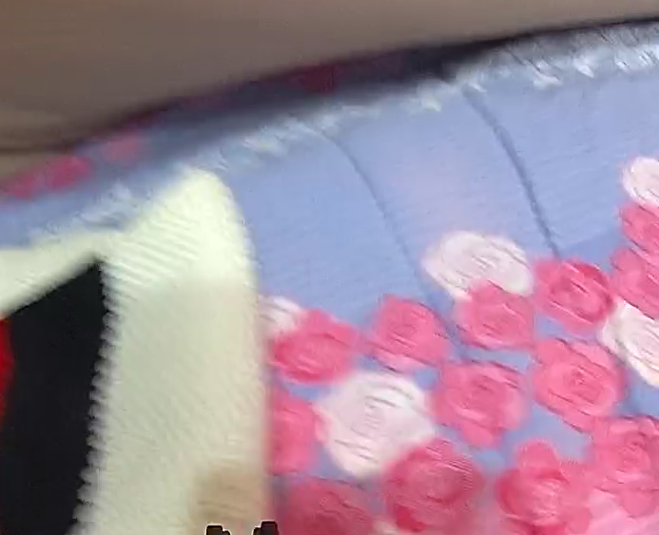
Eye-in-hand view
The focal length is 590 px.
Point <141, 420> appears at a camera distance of 18 centimeters.
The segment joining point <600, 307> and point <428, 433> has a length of 8 centimeters.
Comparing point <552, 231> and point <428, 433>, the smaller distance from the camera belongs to point <428, 433>.
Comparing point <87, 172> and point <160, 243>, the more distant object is point <87, 172>.
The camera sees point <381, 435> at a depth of 18 centimeters.
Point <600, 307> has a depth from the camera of 20 centimeters.
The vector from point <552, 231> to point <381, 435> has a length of 11 centimeters.
